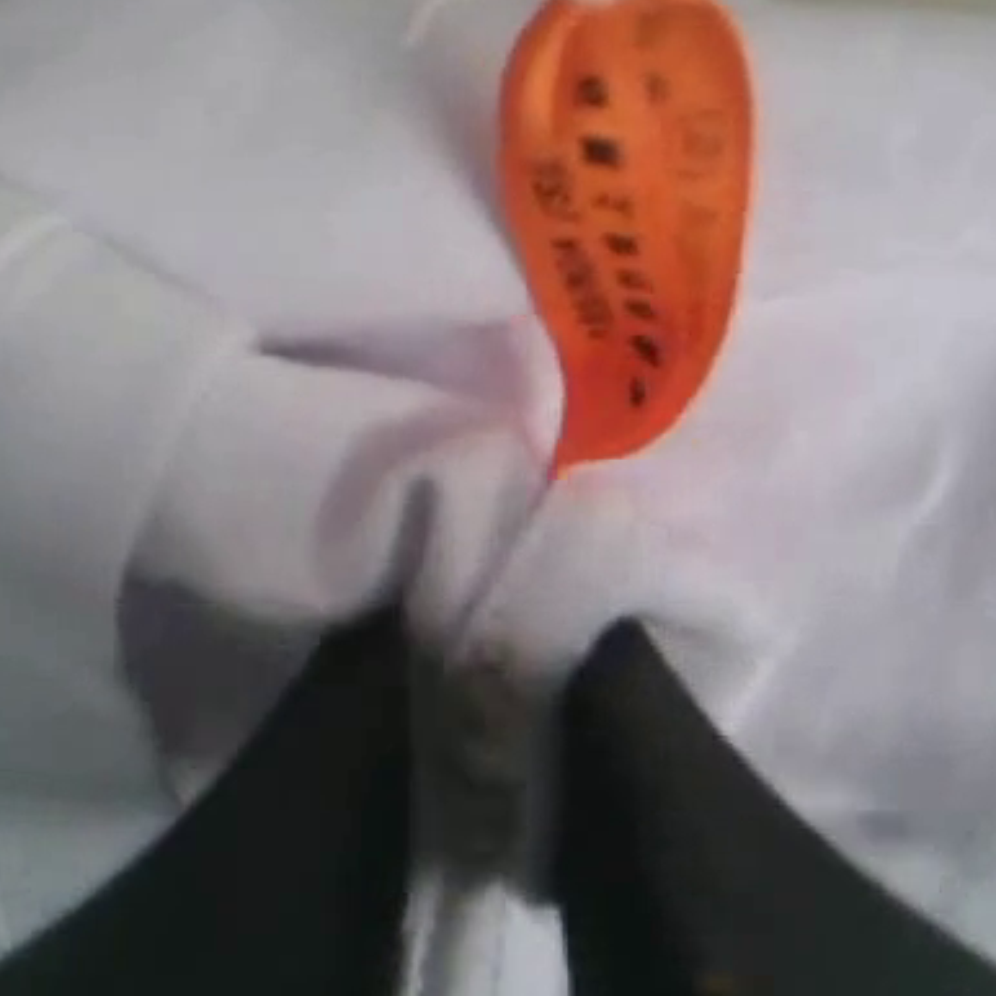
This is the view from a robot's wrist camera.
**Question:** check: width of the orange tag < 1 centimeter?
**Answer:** No.

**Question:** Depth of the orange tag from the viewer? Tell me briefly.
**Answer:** About 12.4 centimeters.

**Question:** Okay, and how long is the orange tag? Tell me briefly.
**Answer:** Somewhere around 4.2 centimeters.

